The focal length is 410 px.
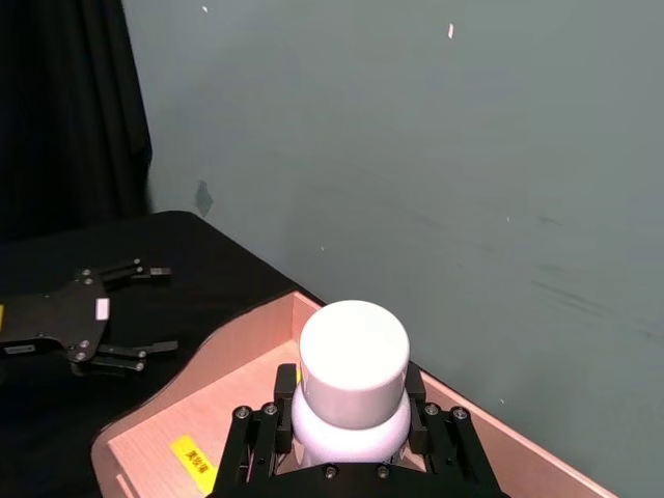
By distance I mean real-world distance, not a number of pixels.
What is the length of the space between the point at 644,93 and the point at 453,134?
0.15 m

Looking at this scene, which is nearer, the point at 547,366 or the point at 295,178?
the point at 547,366

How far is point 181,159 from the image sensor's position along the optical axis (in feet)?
2.72

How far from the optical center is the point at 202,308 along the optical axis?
0.57 meters

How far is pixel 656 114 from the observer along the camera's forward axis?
0.28m

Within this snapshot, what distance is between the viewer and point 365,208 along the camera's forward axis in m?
0.51

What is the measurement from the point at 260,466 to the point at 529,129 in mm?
339

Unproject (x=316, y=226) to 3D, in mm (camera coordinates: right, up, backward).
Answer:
(-18, 32, -584)

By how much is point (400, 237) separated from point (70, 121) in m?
0.76

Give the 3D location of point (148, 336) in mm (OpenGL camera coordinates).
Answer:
(-225, -109, -506)

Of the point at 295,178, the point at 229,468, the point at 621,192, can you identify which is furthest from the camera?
the point at 295,178

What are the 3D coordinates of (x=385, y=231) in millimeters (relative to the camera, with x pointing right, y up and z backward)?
(68, 21, -493)

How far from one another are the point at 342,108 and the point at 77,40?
2.043 feet

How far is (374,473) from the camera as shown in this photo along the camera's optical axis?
0.10m

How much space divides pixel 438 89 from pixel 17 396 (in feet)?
1.71

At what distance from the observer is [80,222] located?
0.94 metres

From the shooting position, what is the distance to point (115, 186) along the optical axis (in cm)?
91.4

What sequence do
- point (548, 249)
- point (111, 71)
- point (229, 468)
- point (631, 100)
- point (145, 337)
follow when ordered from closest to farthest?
point (229, 468) < point (631, 100) < point (548, 249) < point (145, 337) < point (111, 71)

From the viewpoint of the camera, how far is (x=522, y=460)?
251 mm

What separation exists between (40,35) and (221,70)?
41.8 cm

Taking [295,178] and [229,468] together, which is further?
[295,178]

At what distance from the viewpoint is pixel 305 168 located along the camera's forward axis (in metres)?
0.56

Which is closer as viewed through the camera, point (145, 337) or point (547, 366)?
point (547, 366)
